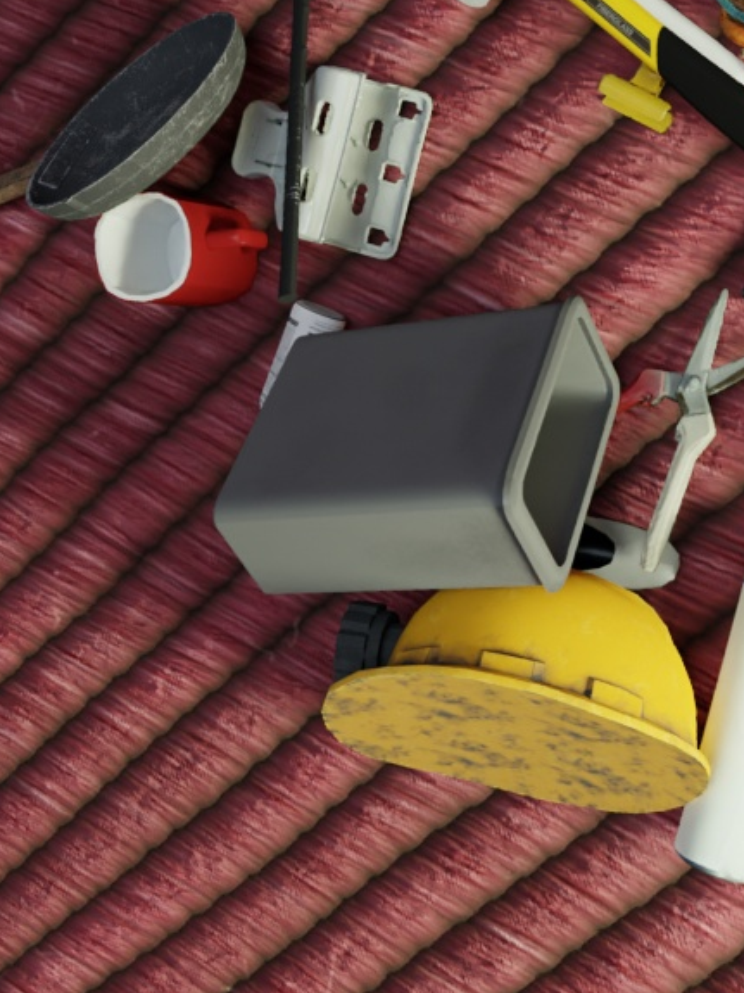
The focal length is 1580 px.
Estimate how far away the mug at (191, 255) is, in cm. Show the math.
Edges: (94, 235), (266, 247)
Physical size ~ 12.9 cm
Size in pixels = sqrt((266 - 94)**2 + (247 - 235)**2) = 172 px
Distance from the camera = focal length * physical size / size in pixels = 1580 * 12.9 / 172 = 118.5 cm
